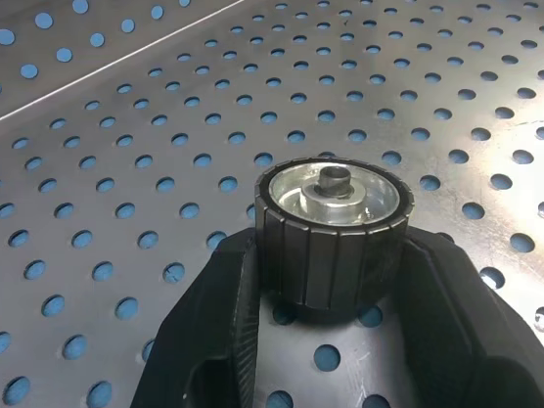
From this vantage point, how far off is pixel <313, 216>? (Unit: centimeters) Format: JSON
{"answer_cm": 9.4}
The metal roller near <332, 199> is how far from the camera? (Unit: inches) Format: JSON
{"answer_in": 3.8}
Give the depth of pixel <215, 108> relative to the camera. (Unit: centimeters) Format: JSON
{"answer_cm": 16.1}
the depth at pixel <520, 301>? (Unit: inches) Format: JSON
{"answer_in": 3.8}
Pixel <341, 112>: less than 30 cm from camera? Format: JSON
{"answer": true}
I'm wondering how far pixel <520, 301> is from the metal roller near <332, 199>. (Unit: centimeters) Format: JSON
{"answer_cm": 5.7}
